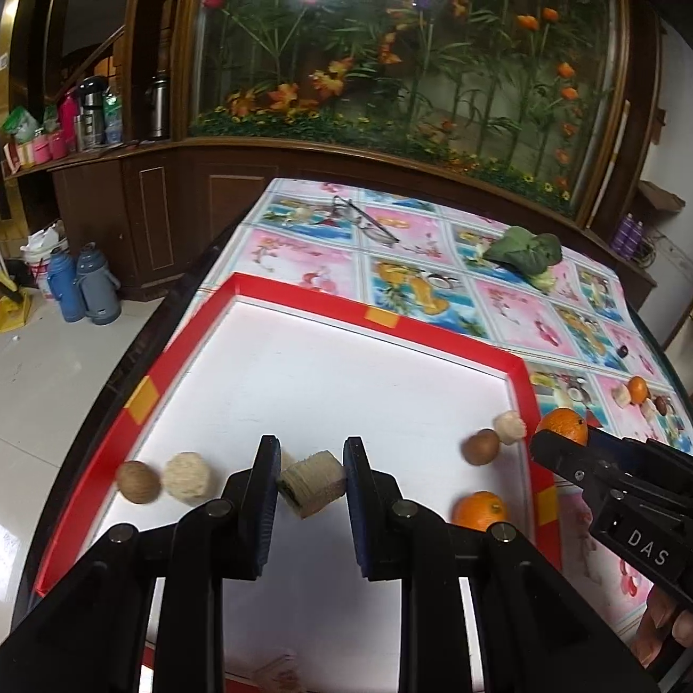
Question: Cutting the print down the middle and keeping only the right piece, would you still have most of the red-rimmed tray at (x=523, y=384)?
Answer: yes

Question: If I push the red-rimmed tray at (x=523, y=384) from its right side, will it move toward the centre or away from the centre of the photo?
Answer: toward the centre

